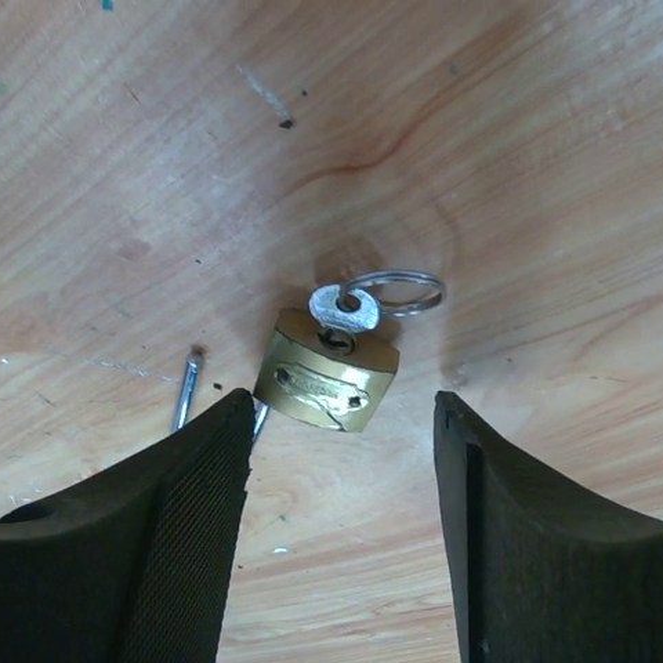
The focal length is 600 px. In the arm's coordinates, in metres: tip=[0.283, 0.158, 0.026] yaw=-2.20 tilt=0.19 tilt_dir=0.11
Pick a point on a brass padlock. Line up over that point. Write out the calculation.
Brass padlock: pixel (328, 366)
Where the gripper would land: (345, 405)
Offset right in the image ≈ -0.002 m
Offset up in the image ≈ 0.018 m
Image right, in the arm's axes = (cos(yaw), sin(yaw)) = (cos(-2.20), sin(-2.20)) = (-0.589, -0.808)
Image up, in the arm's axes = (-sin(yaw), cos(yaw)) = (0.808, -0.589)
Move = offset right × image right + offset up × image up = -0.002 × (-0.589, -0.808) + 0.018 × (0.808, -0.589) = (0.016, -0.009) m
New position = tip + move = (0.283, 0.158) + (0.016, -0.009) = (0.299, 0.149) m
Distance to move = √(0.016² + (-0.009)²) = 0.018 m
Already lined up (within 0.02 m)? 0.018 < 0.02, so yes
